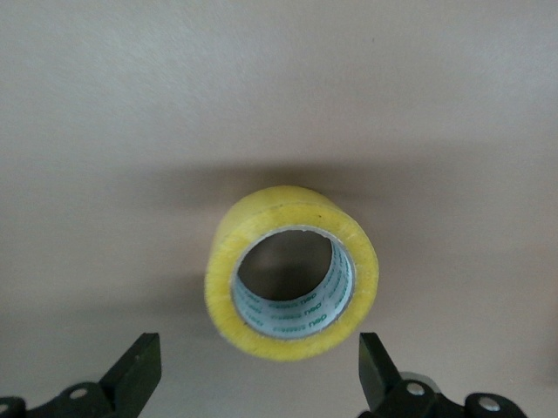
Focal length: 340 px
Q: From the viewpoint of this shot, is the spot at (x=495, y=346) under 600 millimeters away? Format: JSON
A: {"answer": true}
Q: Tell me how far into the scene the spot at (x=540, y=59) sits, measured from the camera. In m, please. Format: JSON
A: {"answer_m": 0.240}
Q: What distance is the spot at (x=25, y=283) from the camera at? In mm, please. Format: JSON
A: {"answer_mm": 229}
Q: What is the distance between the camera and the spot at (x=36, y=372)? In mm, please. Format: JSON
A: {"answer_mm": 246}
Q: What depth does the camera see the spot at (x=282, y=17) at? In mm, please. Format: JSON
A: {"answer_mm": 209}
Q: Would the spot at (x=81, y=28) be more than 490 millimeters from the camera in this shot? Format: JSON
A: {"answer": false}
